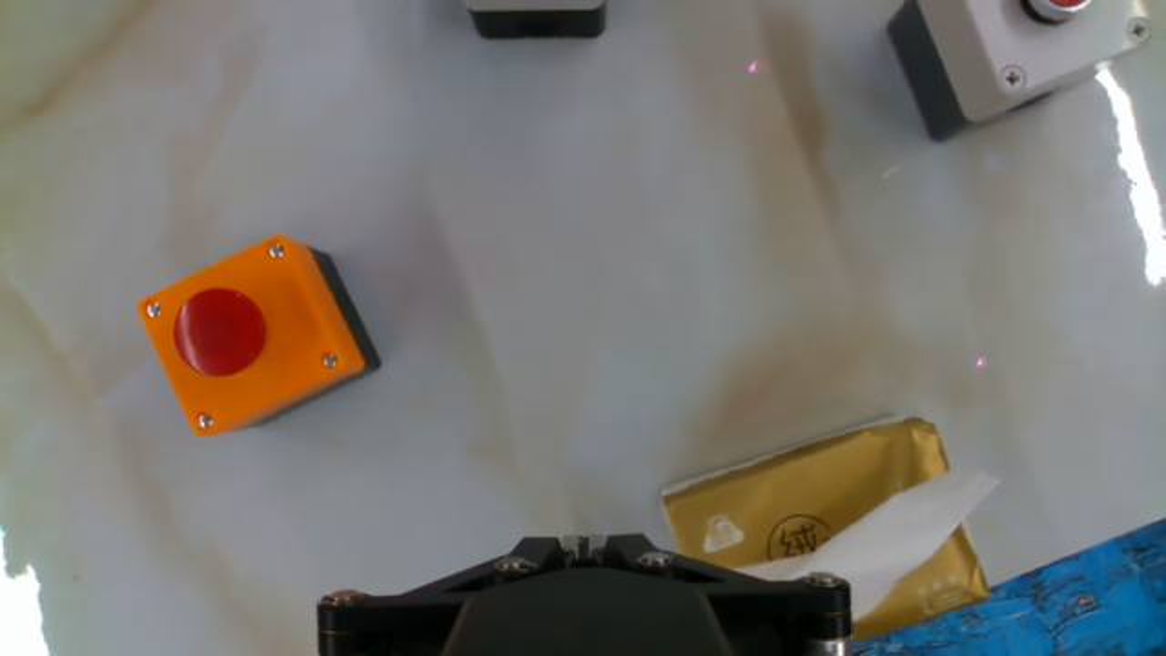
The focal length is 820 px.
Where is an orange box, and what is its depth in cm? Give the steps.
Location: (257, 334)
Edges: (168, 375), (345, 293)
Size in pixels = √((345 − 168)² + (375 − 293)²) = 195 px
True size ≈ 9.1 cm
Depth = focal length × true size ÷ size in pixels = 820 × 9.1 ÷ 195 = 38.3 cm
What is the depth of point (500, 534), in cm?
44.6
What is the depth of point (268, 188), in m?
0.457
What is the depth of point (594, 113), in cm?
45.5
